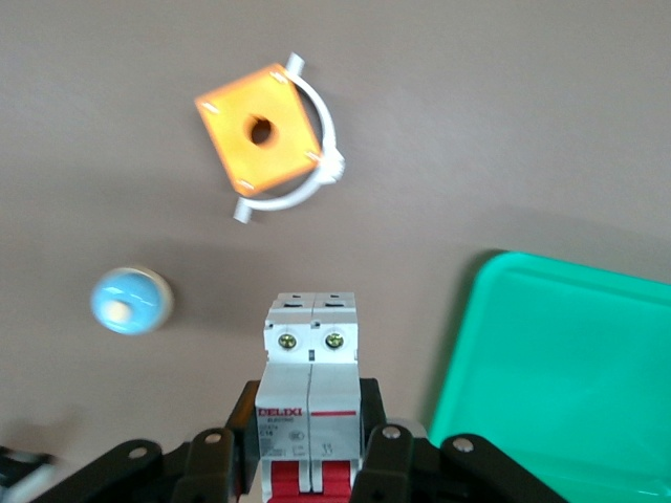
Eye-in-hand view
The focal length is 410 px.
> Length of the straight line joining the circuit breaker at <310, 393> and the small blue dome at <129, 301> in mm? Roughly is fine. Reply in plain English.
A string stretched from the circuit breaker at <310, 393> to the small blue dome at <129, 301> would measure 280 mm.
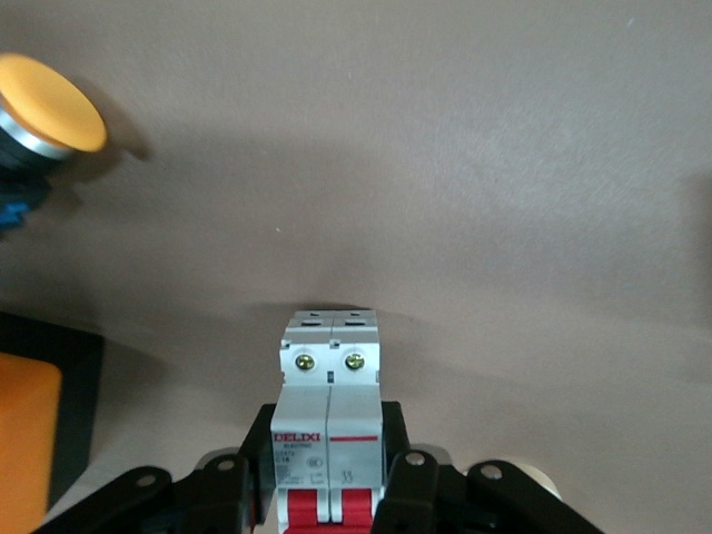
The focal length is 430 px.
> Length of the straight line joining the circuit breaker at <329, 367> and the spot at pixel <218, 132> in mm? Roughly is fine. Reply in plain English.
A string stretched from the circuit breaker at <329, 367> to the spot at pixel <218, 132> would measure 106 mm.
